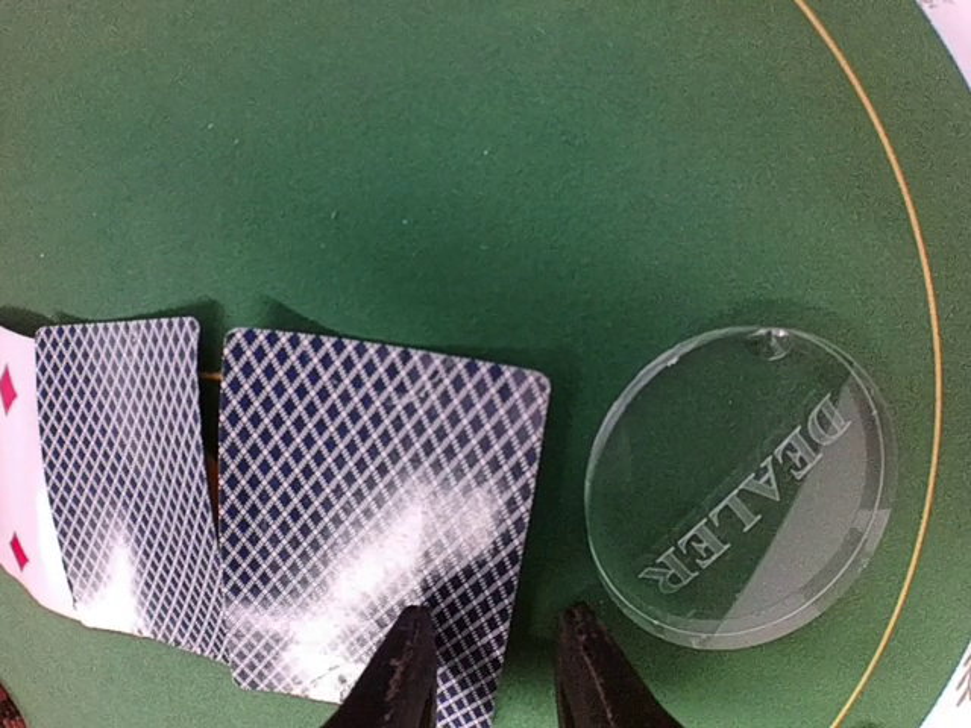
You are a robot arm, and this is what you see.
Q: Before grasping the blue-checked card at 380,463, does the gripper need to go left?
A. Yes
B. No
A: A
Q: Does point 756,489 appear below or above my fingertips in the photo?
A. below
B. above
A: B
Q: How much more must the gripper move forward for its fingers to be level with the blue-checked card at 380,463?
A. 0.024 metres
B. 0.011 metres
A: B
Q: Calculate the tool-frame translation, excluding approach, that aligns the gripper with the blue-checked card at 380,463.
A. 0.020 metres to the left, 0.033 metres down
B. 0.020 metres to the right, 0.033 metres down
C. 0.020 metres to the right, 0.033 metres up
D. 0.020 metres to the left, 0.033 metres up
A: D
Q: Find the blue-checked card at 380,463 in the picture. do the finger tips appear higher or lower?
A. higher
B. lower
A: B
